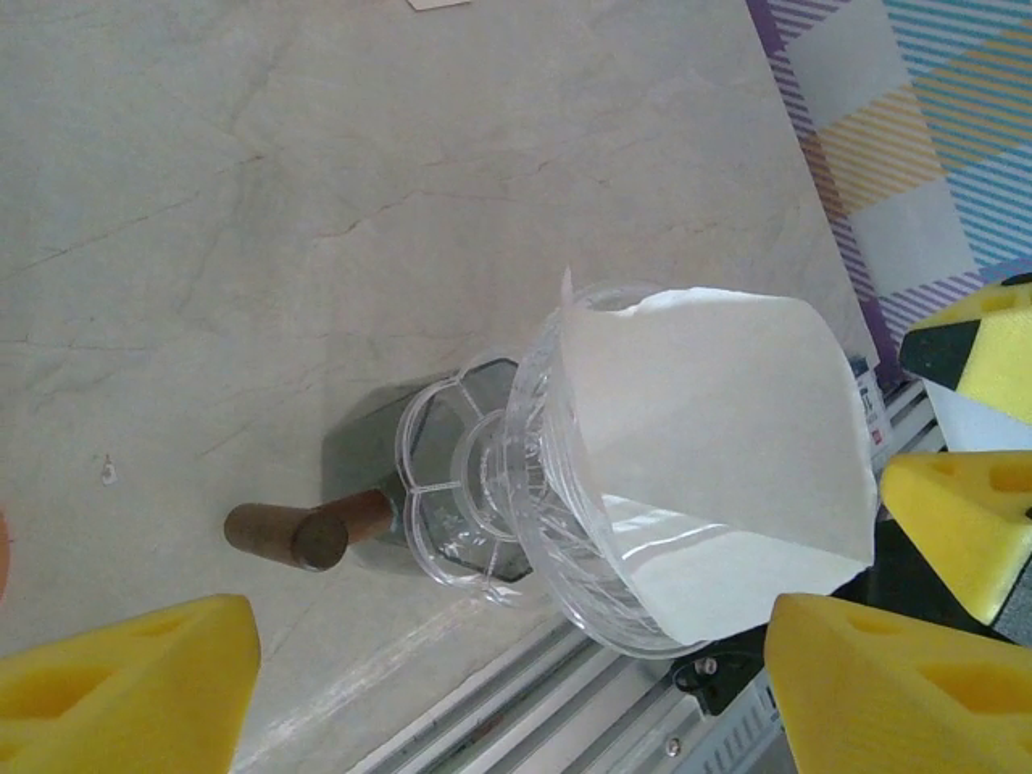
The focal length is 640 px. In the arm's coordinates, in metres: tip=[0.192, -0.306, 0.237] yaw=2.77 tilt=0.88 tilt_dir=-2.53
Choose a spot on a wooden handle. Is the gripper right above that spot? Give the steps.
Wooden handle: at (299, 534)
Going straight down, the gripper lands at: (227, 574)
Gap right in the image ≈ 0.003 m
Gap up in the image ≈ 0.016 m
Image right, in the arm's axes = (cos(yaw), sin(yaw)) = (cos(2.77), sin(2.77)) = (-0.932, 0.363)
Image up, in the arm's axes = (-sin(yaw), cos(yaw)) = (-0.363, -0.932)
Move = gap right × image right + gap up × image up = 0.003 × (-0.932, 0.363) + 0.016 × (-0.363, -0.932) = (-0.009, -0.014) m
New position = tip + move = (0.192, -0.306) + (-0.009, -0.014) = (0.183, -0.320) m
Distance to move = √((-0.009)² + (-0.014)²) = 0.017 m
Lined up (within 0.02 m)? 0.017 < 0.02, so yes
